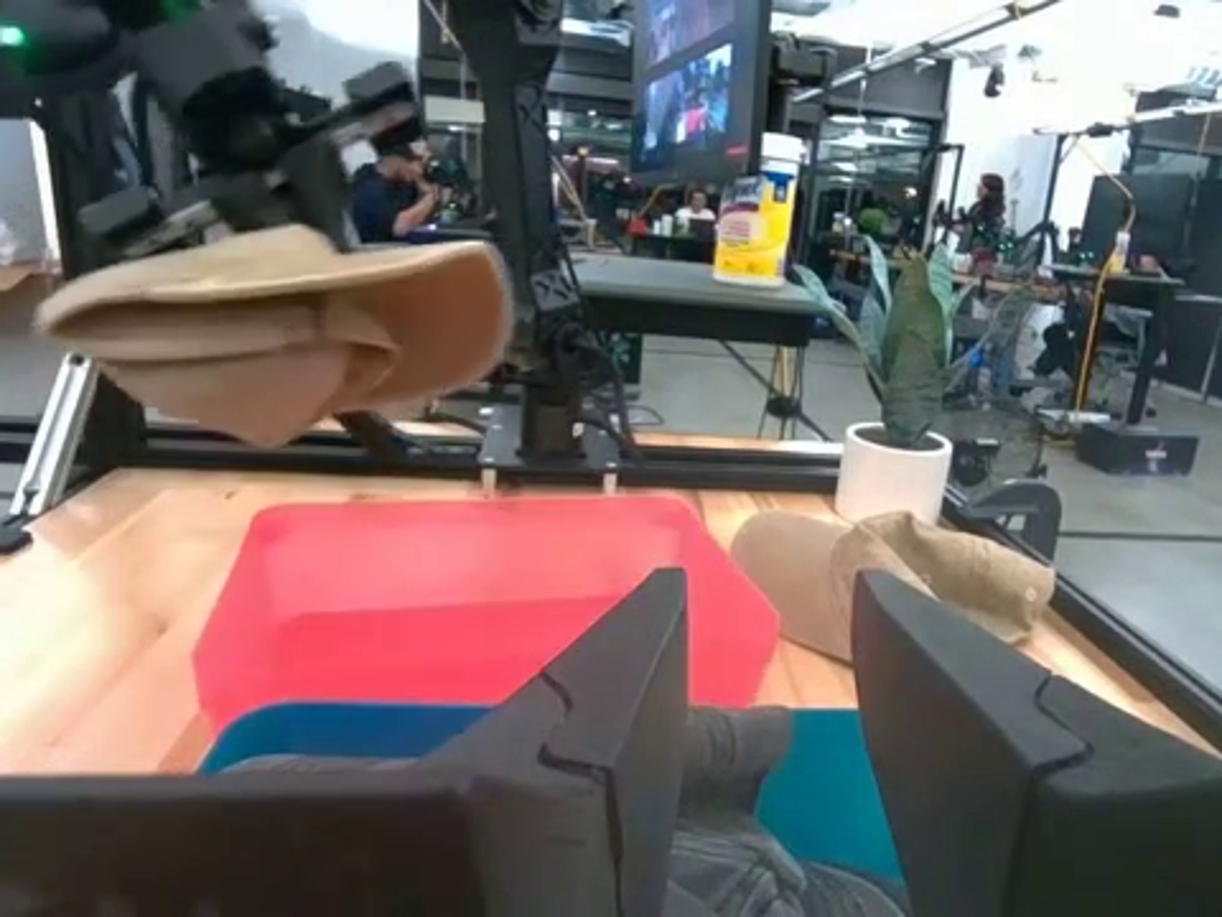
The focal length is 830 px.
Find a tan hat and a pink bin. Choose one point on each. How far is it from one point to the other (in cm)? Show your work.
Tan hat: pixel (800, 556), depth ≈ 56.1 cm
Pink bin: pixel (393, 599), depth ≈ 53.2 cm
Gap in the image plane ≈ 26.7 cm
Depth gap = 56.1 - 53.2 = 2.9 cm
Distance = √(gap in the image plane² + depth gap²) = √(26.7² + 2.9²) = 26.9 cm
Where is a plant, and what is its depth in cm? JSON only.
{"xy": [902, 332], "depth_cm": 66.1}
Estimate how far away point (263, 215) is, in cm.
43.7
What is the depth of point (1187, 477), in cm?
394.5
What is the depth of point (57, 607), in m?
0.479
